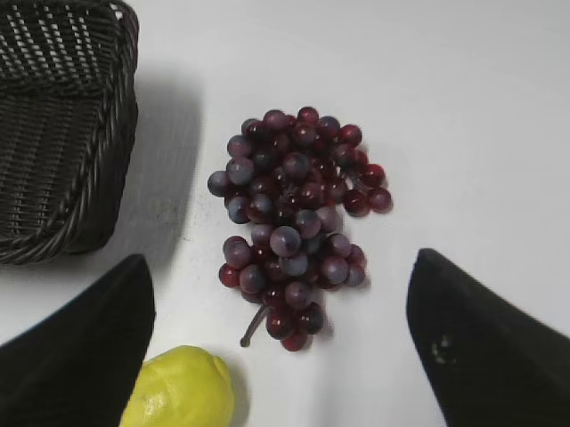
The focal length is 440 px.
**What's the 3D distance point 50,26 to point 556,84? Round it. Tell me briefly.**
39 cm or so.

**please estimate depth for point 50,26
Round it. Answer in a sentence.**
Its depth is about 32 cm.

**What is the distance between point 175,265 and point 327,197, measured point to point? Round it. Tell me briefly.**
Roughly 12 cm in a straight line.

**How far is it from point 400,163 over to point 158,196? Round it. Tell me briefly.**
Around 19 cm.

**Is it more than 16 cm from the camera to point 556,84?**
Yes

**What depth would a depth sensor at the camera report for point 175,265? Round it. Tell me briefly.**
About 32 cm from the camera.

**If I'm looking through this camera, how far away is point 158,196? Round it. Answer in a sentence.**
I'd estimate 34 cm.

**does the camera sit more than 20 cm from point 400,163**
Yes

